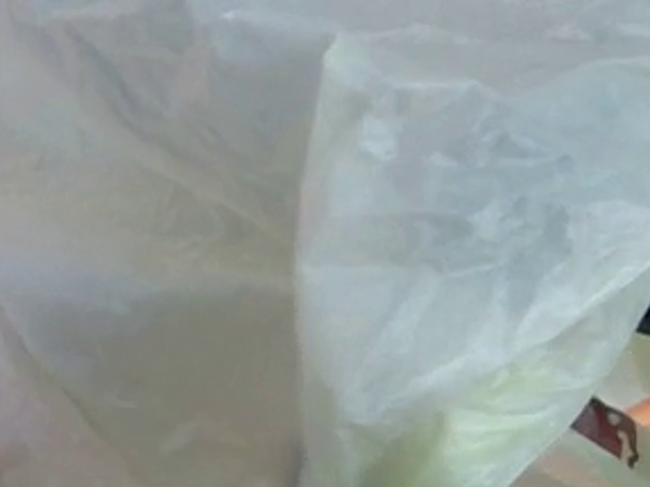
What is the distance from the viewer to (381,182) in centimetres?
10.0

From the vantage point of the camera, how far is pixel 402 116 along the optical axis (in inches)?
3.95

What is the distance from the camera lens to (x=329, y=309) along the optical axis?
96mm

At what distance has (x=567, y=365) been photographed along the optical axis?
105mm

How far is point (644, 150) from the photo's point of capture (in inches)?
4.27

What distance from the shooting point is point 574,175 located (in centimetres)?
10.6

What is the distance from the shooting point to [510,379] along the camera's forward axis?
101 millimetres

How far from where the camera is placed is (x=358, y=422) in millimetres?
94

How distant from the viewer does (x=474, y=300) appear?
0.101m
